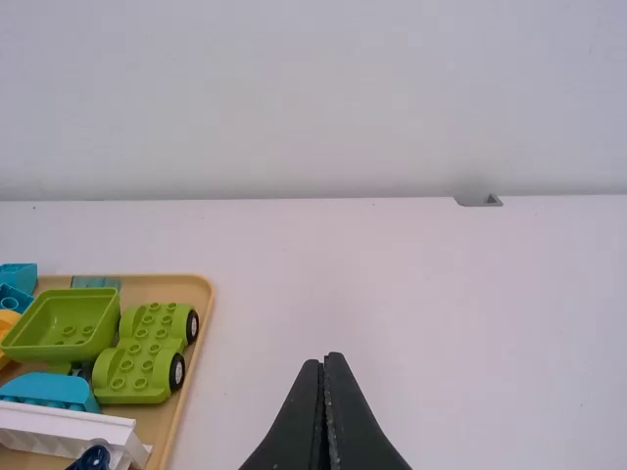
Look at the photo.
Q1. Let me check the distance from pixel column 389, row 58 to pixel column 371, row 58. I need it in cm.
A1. Roughly 2.3 centimetres.

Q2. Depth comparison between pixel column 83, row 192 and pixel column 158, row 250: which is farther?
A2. My answer is pixel column 83, row 192.

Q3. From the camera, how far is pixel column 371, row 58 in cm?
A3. Maybe 49.2 centimetres.

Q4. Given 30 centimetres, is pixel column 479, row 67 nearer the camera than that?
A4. No

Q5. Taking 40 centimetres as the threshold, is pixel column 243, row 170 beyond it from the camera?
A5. Yes

